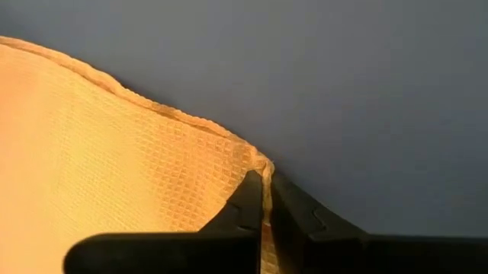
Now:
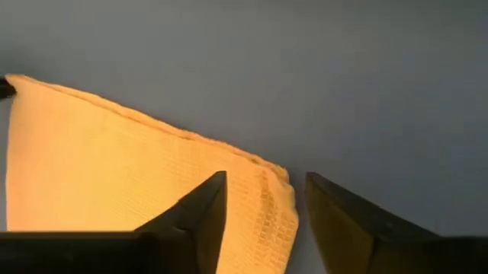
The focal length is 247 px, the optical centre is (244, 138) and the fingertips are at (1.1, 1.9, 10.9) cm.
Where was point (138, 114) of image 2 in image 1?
[111, 81]
